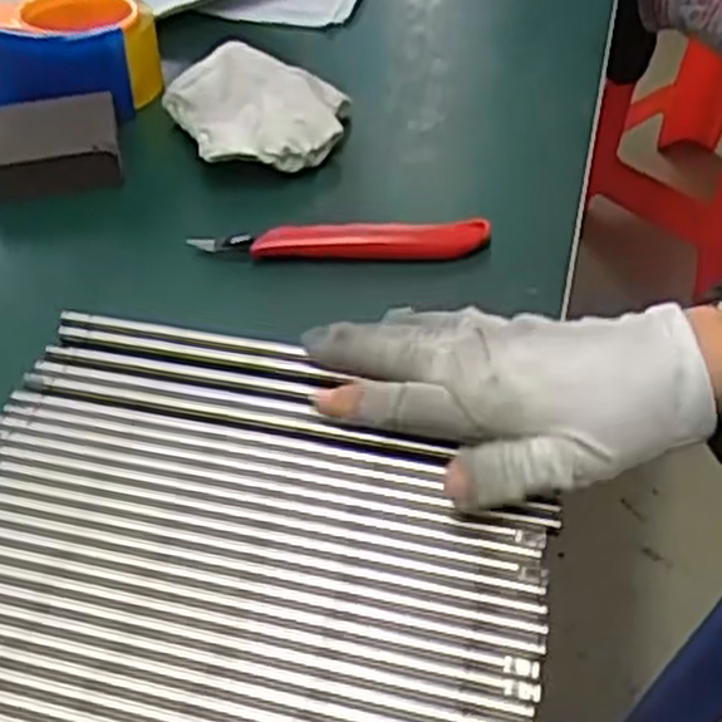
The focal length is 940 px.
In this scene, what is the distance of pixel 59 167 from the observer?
535 millimetres

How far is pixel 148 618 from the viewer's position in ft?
1.112

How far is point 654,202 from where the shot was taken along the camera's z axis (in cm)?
148.1

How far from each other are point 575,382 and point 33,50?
15.55 inches

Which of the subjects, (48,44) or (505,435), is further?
(48,44)

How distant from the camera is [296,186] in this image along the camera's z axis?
0.554m

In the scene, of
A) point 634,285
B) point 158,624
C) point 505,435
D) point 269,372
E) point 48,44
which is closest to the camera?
point 158,624

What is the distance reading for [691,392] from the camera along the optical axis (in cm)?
36.4

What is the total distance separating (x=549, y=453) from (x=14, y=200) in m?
0.349

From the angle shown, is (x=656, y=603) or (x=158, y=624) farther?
(x=656, y=603)

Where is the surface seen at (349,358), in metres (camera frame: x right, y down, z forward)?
(-0.005, -0.001, 0.420)

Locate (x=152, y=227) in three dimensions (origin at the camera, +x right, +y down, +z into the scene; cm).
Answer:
(-11.7, -7.5, 52.9)

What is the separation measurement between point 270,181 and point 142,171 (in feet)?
0.248

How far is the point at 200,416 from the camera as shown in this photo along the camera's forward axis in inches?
16.30

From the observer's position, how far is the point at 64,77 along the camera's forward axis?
58.1 cm

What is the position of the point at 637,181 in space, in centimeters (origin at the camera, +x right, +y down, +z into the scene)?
(41.5, -27.0, 147.0)

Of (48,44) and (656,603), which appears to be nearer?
(48,44)

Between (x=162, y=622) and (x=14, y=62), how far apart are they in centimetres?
39.0

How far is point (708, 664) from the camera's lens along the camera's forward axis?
0.726 metres

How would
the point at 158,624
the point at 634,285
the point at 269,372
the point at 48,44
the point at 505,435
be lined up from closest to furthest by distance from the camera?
the point at 158,624 < the point at 505,435 < the point at 269,372 < the point at 48,44 < the point at 634,285

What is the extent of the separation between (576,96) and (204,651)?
0.454 m

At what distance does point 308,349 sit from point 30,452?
5.20 inches

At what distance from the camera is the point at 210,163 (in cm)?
53.9
